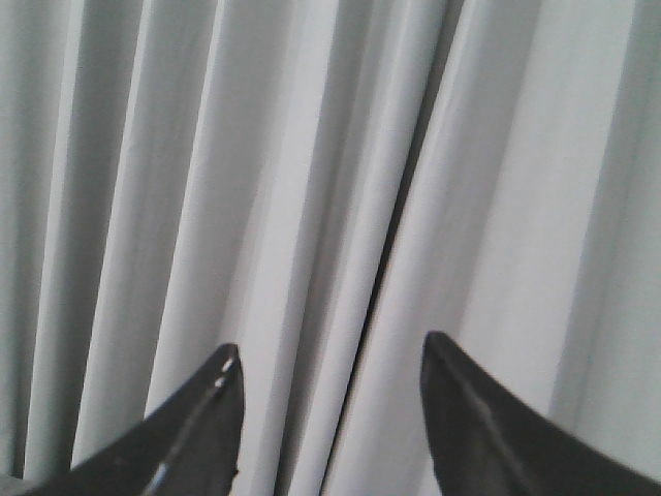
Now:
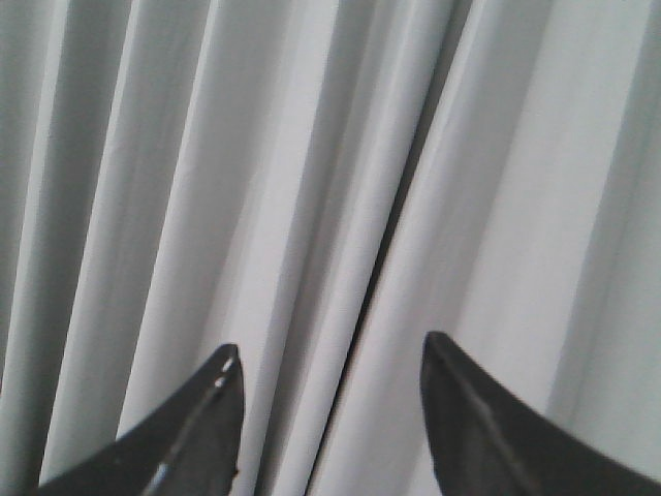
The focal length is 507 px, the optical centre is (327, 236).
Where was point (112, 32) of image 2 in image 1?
[125, 34]
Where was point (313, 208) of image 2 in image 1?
[326, 198]
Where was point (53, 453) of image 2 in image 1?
[79, 446]
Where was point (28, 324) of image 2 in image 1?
[53, 321]
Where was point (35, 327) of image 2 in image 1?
[60, 323]
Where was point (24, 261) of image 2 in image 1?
[47, 259]
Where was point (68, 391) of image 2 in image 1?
[93, 385]
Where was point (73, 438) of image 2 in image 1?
[99, 432]
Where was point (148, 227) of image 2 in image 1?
[165, 223]
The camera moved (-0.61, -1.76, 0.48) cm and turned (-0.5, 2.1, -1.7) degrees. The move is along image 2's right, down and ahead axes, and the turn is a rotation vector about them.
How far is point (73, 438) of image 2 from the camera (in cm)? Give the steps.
Same point in image 1: (99, 432)
Lens distortion: small
Without the rotation = (99, 432) rotated by (0.5, -2.1, 1.7) degrees = (71, 423)
Shift in y = 423 - 438 = -15 px
Pixels from centre = 423 - 236 = 187 px
Depth = (focal length · move down - pixels from centre · move ahead) / shift = (507 · (-1.76) - 187 · 0.48) / (-15) = (-892.32 - 89.76) / (-15) = -982.08 / (-15) = 65.5 cm
